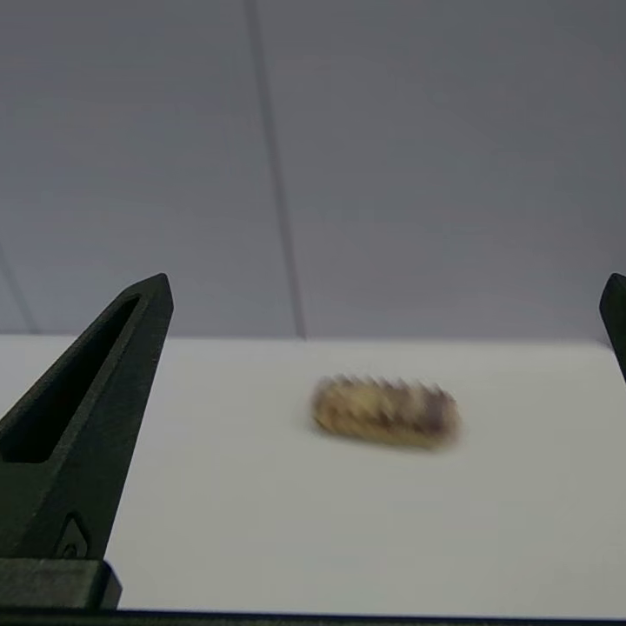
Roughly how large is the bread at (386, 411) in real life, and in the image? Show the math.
Actual size: about 15.0 cm
Opposite edges: (312, 404), (459, 419)
Size in pixels = sqrt((459 - 312)^2 + (419 - 404)^2) = 148 px
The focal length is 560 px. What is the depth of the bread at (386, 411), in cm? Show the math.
Depth = focal length * actual size / size in pixels = 560 * 15.0 / 148 = 56.8 cm
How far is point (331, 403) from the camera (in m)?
0.578
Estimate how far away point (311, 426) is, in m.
0.617
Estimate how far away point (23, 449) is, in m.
0.086
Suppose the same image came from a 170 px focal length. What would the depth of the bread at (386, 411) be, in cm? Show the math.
Depth = focal length * actual size / size in pixels = 170 * 15.0 / 148 = 17.2 cm
